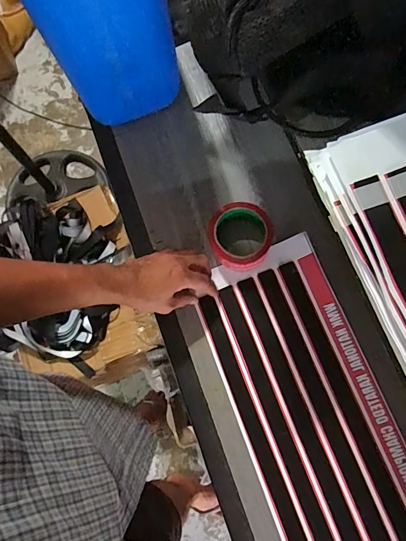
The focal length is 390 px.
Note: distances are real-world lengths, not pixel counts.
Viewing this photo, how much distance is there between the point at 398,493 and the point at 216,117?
2.136 ft

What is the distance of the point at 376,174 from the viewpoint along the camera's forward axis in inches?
12.26

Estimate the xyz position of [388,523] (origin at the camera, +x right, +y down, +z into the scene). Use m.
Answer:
(0.265, 0.362, 0.556)

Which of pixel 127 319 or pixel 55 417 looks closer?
pixel 55 417

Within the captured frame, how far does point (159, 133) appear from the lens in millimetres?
692

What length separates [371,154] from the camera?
31.3cm

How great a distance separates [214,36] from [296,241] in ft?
1.229

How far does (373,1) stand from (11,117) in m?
1.803

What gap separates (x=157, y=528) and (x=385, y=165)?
1.976 ft

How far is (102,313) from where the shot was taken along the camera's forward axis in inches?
40.30

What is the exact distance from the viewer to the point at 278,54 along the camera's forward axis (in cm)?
31.0

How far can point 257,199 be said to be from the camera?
65.4 cm

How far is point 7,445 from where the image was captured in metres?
0.292

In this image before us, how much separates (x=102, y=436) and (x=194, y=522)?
953mm

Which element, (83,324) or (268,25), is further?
(83,324)

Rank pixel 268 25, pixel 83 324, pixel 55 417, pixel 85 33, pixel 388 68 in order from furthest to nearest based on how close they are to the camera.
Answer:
pixel 83 324 → pixel 85 33 → pixel 55 417 → pixel 388 68 → pixel 268 25

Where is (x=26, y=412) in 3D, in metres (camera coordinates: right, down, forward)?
(-0.157, 0.126, 0.347)

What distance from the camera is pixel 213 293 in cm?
61.6

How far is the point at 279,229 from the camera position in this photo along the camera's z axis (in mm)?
640

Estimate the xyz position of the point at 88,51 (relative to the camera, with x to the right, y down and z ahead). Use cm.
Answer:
(-16.8, -32.4, 57.5)

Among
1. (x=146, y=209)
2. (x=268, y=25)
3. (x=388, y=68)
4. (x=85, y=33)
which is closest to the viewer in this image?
(x=268, y=25)

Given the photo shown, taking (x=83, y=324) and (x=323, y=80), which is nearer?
(x=323, y=80)

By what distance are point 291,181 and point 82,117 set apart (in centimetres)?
136.6
